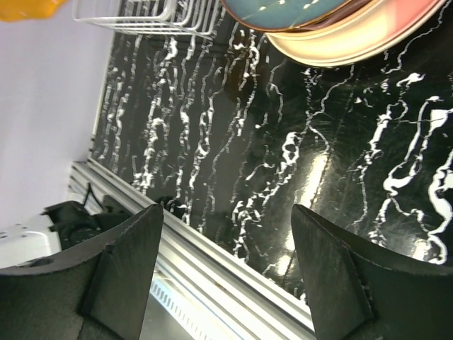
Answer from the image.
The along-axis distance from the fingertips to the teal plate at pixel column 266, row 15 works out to 8.1 inches.
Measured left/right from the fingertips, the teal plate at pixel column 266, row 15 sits 1.5 inches right.
